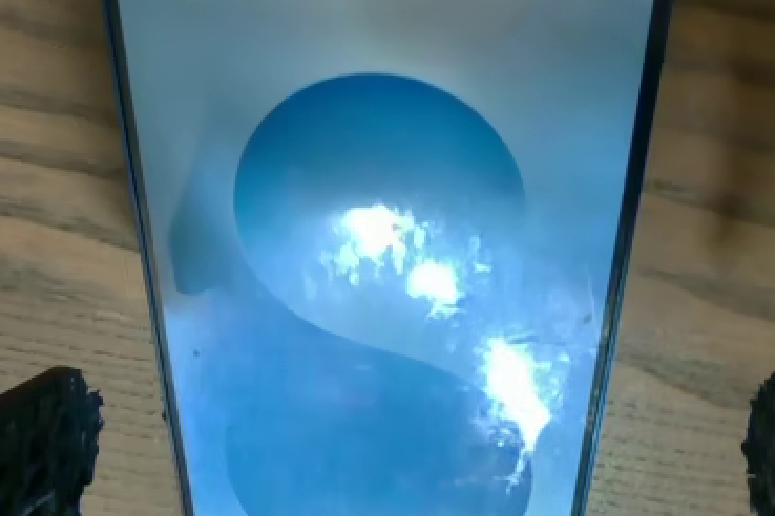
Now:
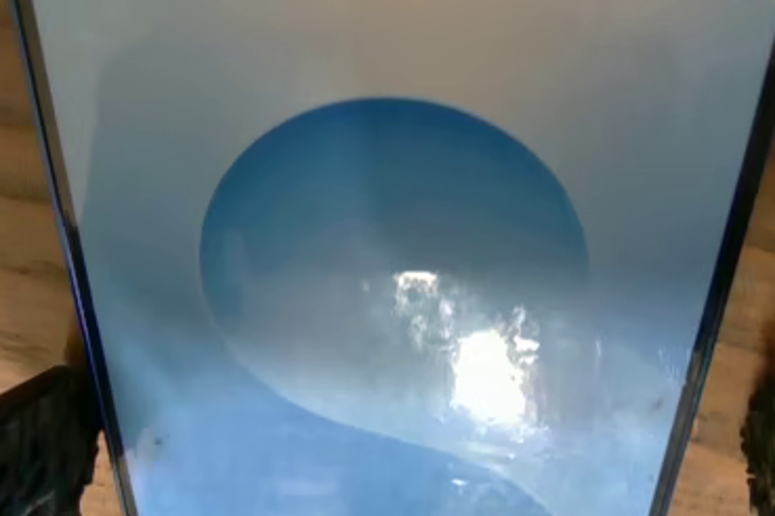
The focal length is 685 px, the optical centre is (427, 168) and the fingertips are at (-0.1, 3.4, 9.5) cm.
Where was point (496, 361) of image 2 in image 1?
[449, 281]
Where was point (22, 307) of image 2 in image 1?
[63, 257]
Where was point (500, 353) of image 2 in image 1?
[457, 275]
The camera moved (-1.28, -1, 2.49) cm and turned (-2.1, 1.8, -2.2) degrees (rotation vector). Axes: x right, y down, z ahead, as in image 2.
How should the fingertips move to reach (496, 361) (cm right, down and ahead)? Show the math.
Same point in image 1: (449, 281)
Lens distortion: small
Corrected for the turn = (449, 281) rotated by (2.1, -1.8, 2.2) degrees = (424, 256)
Parallax in y = 256 - 361 = -105 px
Pixels from centre = 256 - 168 = 88 px
Depth = (focal length * move down - pixels from centre * move ahead) / parallax = (685 * (-1) - 88 * 2.49) / (-105) = (-685 - 219.12) / (-105) = -904.12 / (-105) = 8.6 cm
Right of the camera = (x - centre x) * depth / focal length = (496 - 427) * 8.6 / 685 = 0.9 cm
Down from the camera = (y - centre y) * depth / focal length = (361 - 168) * 8.6 / 685 = 2.4 cm
From the fingertips = (right, down, depth) - fingertips = (0.9, 2.4, 8.6) - (-0.1, 3.4, 9.5) = (1.0, -1.0, -0.9) cm
Between the fingers? maybe
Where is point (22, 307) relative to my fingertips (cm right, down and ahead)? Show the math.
Same point in image 1: (63, 257)
Lens distortion: small
Corrected for the turn = (63, 257) rotated by (2.1, -1.8, 2.2) degrees = (34, 218)
Parallax in y = 218 - 307 = -89 px
Pixels from centre = 218 - 168 = 50 px
Depth = (focal length * move down - pixels from centre * move ahead) / parallax = (685 * (-1) - 50 * 2.49) / (-89) = (-685 - 124.5) / (-89) = -809.5 / (-89) = 9.1 cm
Right of the camera = (x - centre x) * depth / focal length = (22 - 427) * 9.1 / 685 = -5.4 cm
Down from the camera = (y - centre y) * depth / focal length = (307 - 168) * 9.1 / 685 = 1.8 cm
From the fingertips = (right, down, depth) - fingertips = (-5.4, 1.8, 9.1) - (-0.1, 3.4, 9.5) = (-5.3, -1.6, -0.4) cm
Between the fingers? no
